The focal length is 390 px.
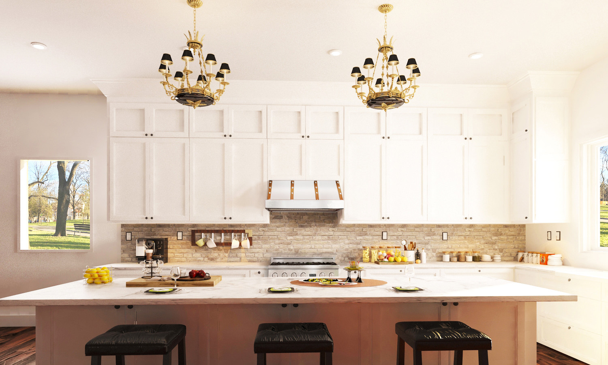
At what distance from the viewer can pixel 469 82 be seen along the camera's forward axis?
4785 millimetres

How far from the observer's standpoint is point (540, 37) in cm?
352

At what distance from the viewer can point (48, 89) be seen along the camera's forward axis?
4.99 metres

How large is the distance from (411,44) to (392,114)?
127 centimetres

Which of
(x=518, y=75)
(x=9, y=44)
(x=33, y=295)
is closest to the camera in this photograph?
(x=33, y=295)

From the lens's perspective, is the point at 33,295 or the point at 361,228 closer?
the point at 33,295

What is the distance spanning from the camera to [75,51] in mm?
3811

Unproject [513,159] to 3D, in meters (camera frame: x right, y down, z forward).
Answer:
(2.59, -0.28, 4.88)

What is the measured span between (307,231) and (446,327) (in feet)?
9.21

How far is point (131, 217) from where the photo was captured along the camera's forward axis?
4.65 m

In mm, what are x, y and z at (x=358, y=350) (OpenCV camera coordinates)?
(388, 1203, 2828)

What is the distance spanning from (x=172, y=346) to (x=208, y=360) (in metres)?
0.53

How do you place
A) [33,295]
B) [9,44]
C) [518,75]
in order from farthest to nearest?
[518,75]
[9,44]
[33,295]

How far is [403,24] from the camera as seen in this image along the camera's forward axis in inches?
129

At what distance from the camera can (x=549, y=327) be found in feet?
13.7

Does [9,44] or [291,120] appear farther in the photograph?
[291,120]

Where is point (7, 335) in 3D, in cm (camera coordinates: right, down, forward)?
(-351, 181, 468)

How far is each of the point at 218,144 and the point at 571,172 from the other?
411cm

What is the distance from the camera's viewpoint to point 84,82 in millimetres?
4711

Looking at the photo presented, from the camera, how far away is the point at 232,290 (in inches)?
107

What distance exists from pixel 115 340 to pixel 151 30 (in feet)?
8.10

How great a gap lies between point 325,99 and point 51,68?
3052 millimetres

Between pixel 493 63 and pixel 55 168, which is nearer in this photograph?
pixel 493 63
